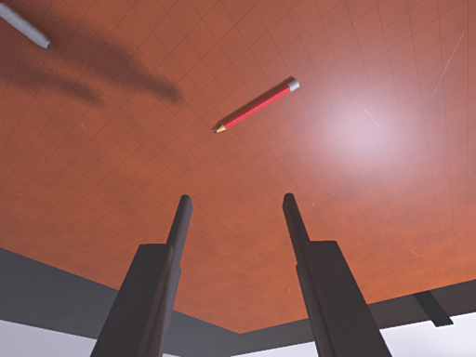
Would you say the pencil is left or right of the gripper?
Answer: right
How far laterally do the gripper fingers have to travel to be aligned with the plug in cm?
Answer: left: 19
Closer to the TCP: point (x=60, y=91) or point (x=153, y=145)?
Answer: point (x=153, y=145)
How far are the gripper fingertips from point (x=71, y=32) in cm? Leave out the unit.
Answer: 23
